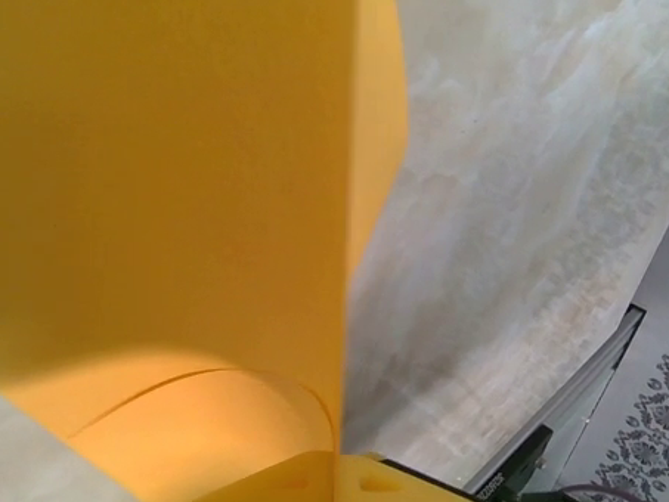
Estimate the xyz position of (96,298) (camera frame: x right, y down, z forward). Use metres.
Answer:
(-0.038, 0.008, 0.091)

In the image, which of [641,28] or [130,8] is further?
[641,28]

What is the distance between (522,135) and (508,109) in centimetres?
1.8

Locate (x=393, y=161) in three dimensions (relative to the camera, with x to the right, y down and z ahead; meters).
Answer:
(0.014, -0.021, 0.138)

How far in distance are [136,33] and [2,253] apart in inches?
1.36

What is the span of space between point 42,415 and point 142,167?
0.151 ft

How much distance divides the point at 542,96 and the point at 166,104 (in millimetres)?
135

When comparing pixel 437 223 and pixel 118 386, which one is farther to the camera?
pixel 437 223

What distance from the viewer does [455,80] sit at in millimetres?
142

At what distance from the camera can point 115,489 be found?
0.394ft

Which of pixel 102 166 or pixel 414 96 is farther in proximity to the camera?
pixel 414 96

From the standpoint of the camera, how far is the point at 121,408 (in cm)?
10.8

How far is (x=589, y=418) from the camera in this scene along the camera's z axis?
27.67 inches

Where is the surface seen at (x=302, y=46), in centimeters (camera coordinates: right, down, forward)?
(-0.6, -3.5, 10.0)

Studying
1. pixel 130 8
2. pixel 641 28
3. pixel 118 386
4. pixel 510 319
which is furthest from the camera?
pixel 510 319

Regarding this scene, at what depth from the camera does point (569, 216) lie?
0.857ft

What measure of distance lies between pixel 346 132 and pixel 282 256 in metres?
0.028

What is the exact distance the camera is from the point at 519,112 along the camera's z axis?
0.176 meters

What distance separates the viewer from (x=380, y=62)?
0.118 metres

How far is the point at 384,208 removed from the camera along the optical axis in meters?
0.146

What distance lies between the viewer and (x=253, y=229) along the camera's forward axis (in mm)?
111

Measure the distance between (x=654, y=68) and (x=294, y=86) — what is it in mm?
217

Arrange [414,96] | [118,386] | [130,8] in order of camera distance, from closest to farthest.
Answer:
[130,8], [118,386], [414,96]
